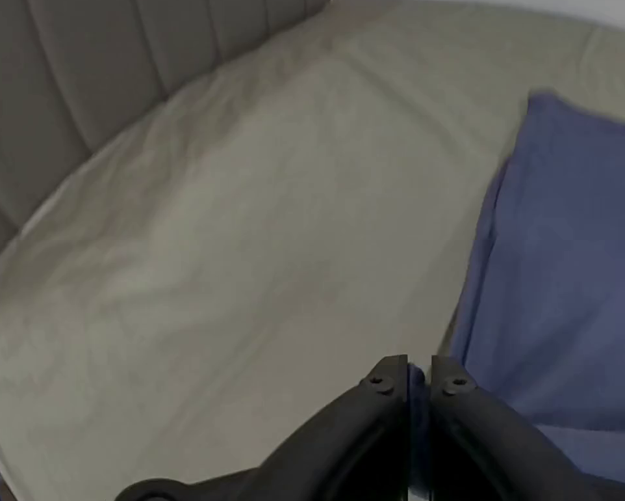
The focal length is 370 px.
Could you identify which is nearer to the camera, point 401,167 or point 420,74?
point 401,167

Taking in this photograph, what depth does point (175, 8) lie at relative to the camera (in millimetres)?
517

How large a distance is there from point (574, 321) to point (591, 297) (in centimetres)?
2.5

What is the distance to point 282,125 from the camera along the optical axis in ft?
1.424

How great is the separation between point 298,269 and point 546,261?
191 millimetres

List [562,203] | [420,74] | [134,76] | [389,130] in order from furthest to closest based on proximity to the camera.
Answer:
[134,76], [420,74], [389,130], [562,203]

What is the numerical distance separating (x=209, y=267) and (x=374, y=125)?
0.237m

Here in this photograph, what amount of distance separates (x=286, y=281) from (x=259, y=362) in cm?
6.7

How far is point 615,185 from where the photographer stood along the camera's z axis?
0.255m

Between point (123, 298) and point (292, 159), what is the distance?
217mm

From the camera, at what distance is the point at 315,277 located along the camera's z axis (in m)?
0.284

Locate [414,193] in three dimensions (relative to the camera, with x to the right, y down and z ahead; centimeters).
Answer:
(9.0, -5.0, 31.6)

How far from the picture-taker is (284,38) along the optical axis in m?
0.679

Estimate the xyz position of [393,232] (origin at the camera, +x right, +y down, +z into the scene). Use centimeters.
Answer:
(6.5, -1.4, 29.4)

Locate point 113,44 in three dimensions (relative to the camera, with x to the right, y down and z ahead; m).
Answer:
(-0.323, -0.284, 0.460)

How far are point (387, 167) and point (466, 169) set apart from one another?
3.06 inches

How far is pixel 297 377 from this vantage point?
237mm

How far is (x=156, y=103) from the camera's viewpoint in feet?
1.862

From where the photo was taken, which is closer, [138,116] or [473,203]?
[473,203]

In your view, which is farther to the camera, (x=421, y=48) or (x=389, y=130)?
(x=421, y=48)

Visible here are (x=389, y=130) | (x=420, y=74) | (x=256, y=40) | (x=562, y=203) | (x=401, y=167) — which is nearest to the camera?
(x=562, y=203)

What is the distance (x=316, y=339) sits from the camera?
0.826 ft

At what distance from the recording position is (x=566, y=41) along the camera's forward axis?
50.1 centimetres
